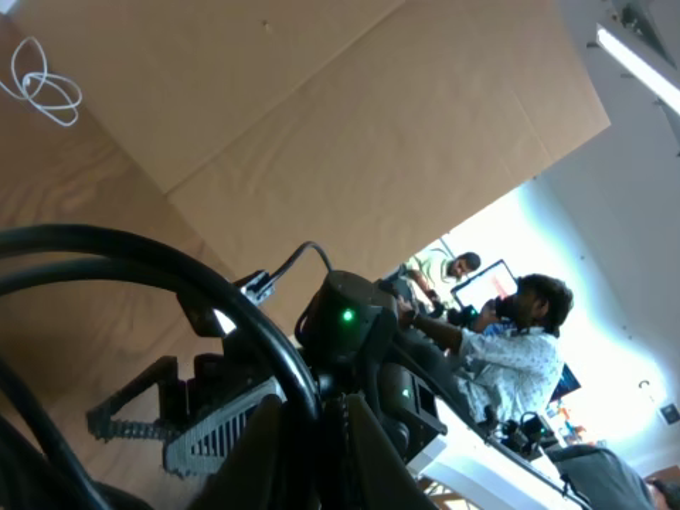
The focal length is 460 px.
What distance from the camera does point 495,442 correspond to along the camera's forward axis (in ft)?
1.428

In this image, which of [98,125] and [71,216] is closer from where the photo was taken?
[71,216]

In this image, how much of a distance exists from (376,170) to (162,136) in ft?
1.395

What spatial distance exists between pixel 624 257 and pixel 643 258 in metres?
0.156

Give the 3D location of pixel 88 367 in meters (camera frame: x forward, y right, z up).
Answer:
(0.530, -0.300, -0.134)

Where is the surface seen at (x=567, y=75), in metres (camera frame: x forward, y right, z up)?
(0.846, 0.410, 0.325)

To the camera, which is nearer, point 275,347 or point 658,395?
point 275,347

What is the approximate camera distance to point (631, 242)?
12.152 ft

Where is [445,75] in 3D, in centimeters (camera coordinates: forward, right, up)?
(84.5, 19.1, 32.7)

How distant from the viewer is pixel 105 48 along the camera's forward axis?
82.1cm

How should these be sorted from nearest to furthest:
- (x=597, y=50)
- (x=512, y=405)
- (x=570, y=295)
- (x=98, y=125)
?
(x=98, y=125)
(x=512, y=405)
(x=570, y=295)
(x=597, y=50)

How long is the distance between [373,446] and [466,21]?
88.6 centimetres

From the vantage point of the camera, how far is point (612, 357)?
4.007m

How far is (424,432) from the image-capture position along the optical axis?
0.370 meters

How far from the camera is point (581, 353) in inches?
157.58

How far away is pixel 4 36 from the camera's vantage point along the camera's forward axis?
2.502ft

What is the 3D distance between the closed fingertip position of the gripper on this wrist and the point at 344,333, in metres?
0.270

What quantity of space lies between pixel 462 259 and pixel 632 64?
1692 millimetres

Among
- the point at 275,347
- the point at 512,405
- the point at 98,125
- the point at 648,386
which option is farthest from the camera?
the point at 648,386

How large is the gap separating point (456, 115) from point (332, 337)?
64.6cm

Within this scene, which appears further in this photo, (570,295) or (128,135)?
(570,295)

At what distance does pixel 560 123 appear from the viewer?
88.3cm

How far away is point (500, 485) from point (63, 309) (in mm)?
516

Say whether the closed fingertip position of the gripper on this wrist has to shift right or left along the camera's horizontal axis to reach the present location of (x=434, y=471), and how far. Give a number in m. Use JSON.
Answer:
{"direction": "right", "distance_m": 0.084}

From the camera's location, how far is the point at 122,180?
2.707 ft

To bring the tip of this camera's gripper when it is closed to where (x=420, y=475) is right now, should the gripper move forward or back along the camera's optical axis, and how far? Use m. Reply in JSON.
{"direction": "forward", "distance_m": 0.295}

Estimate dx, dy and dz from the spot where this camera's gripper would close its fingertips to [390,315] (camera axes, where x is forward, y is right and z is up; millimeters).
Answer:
(279, 46, -15)
